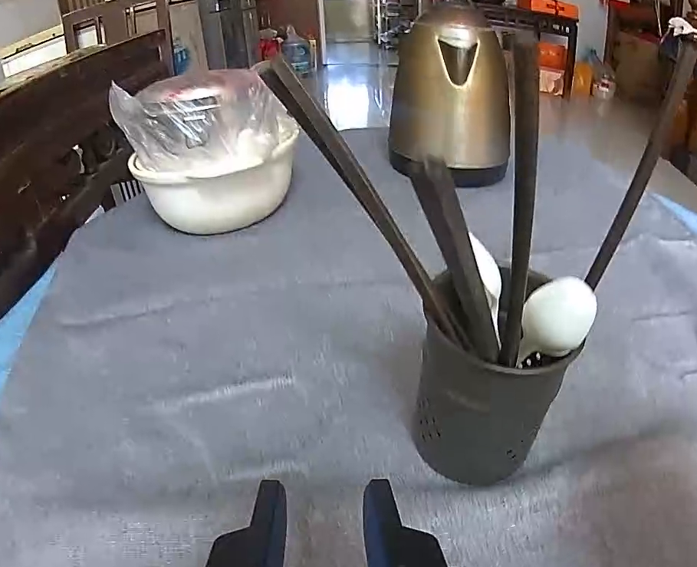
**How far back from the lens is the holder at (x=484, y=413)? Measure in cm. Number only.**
20.2

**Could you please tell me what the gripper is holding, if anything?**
Nothing; it's empty

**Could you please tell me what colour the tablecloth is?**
The tablecloth is grey.

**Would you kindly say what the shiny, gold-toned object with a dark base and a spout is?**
A kettle

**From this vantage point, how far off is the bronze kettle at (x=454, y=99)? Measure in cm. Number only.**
49.2

